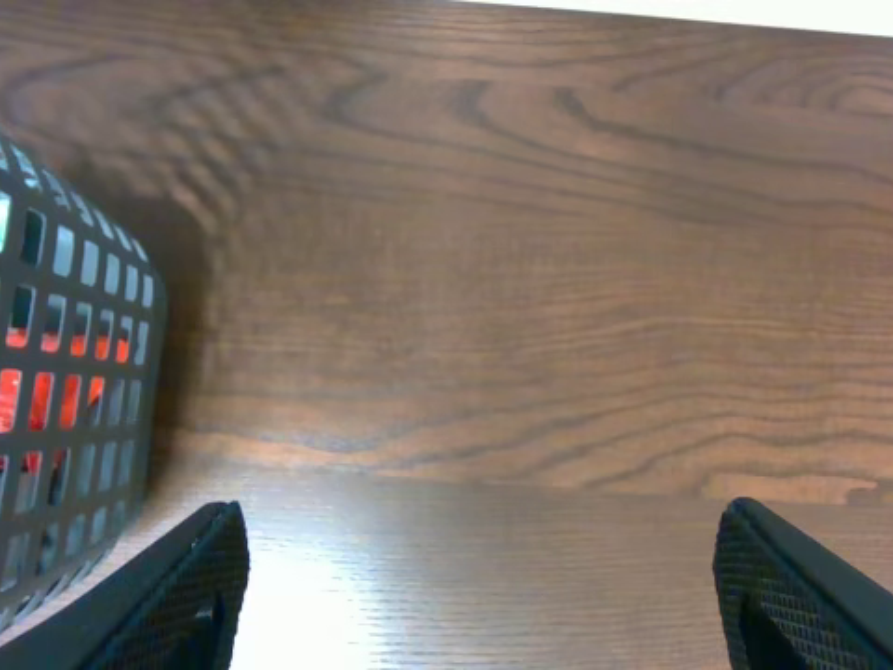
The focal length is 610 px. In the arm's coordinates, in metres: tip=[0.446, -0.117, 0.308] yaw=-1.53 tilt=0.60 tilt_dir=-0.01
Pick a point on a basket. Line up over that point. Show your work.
Basket: at (32, 296)
Where the gripper would land: (473, 462)
Error right in the picture: about -0.192 m
Error up in the picture: about 0.077 m
Picture right, in the arm's axes = (cos(yaw), sin(yaw)) = (cos(-1.53), sin(-1.53)) = (0.041, -0.999)
Picture up, in the arm's axes = (-sin(yaw), cos(yaw)) = (0.999, 0.041)
Move = error right * picture right + error up * picture up = -0.192 * (0.041, -0.999) + 0.077 * (0.999, 0.041) = (0.069, 0.195) m
Goal = tip + move = (0.446, -0.117) + (0.069, 0.195) = (0.515, 0.078) m
Length of the move = sqrt(0.069^2 + 0.195^2) = 0.207 m
Lined up to begin with (within 0.02 m)? 0.207 >= 0.02, so no
